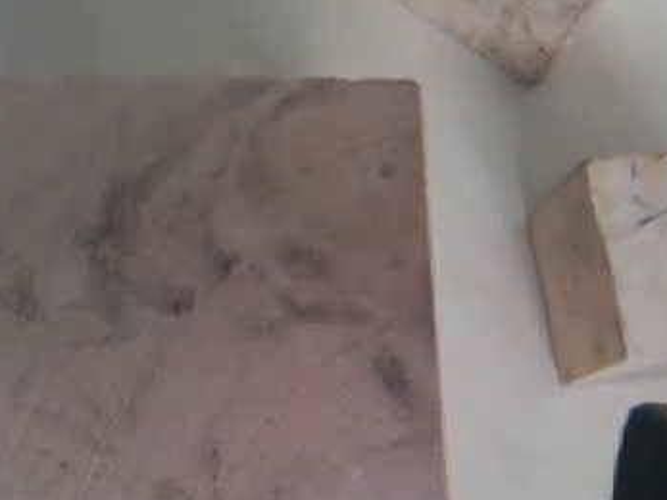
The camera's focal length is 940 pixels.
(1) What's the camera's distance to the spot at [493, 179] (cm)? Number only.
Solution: 23.4
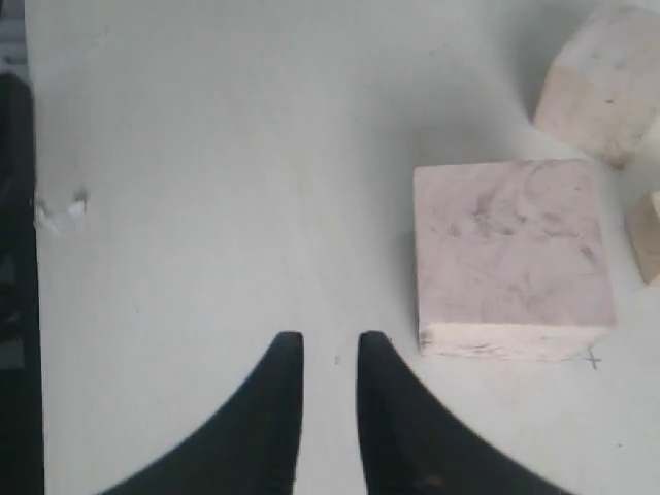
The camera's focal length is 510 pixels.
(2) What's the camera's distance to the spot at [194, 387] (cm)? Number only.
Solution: 30.9
